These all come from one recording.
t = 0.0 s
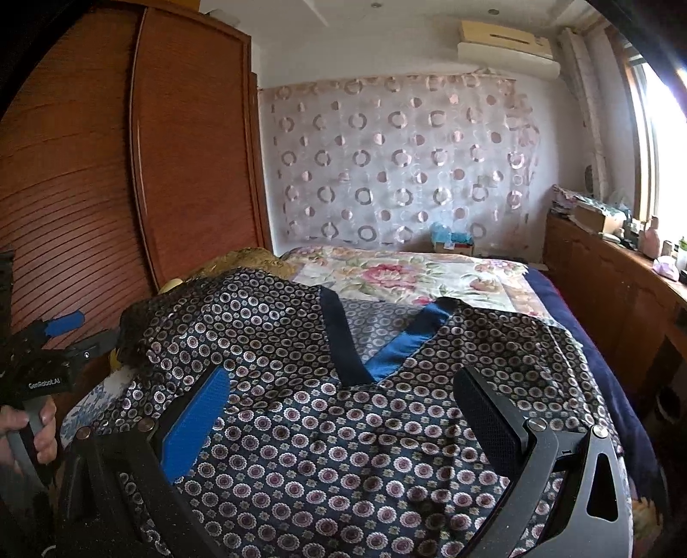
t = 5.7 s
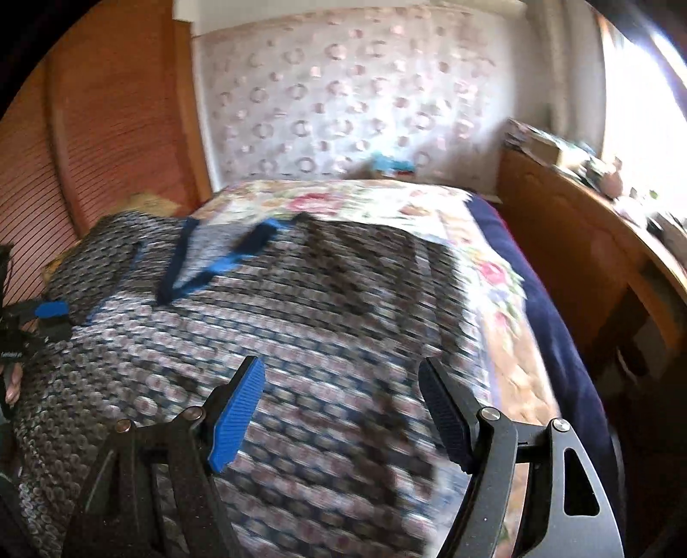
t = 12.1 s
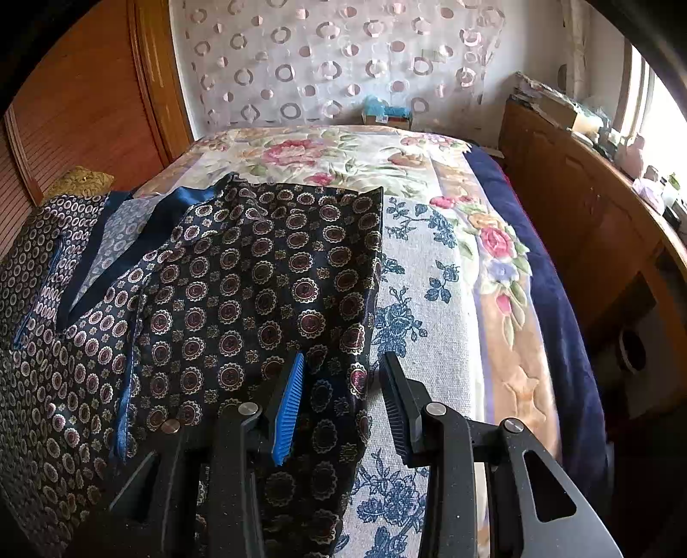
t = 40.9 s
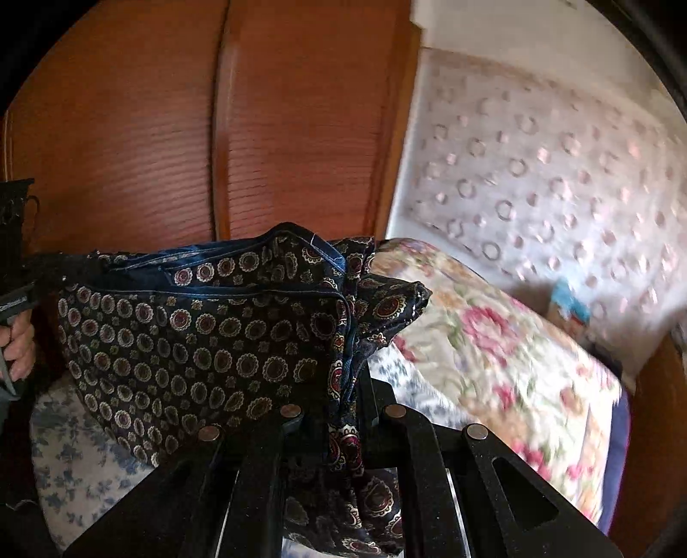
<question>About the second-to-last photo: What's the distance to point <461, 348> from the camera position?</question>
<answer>13.0 cm</answer>
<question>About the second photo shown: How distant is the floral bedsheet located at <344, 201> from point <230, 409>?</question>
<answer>113.1 cm</answer>
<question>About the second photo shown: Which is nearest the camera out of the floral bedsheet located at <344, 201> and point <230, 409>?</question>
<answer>Point <230, 409></answer>
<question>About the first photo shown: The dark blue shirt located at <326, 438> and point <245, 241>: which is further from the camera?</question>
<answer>Point <245, 241></answer>
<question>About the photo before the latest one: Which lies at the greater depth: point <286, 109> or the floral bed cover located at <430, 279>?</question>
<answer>Point <286, 109></answer>
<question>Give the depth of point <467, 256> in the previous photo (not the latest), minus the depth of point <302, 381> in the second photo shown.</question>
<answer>34.4 cm</answer>
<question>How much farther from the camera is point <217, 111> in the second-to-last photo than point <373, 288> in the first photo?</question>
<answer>47.6 cm</answer>
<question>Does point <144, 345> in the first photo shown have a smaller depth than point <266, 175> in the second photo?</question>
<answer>Yep</answer>
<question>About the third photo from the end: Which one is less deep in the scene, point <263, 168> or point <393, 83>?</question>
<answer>Point <393, 83></answer>
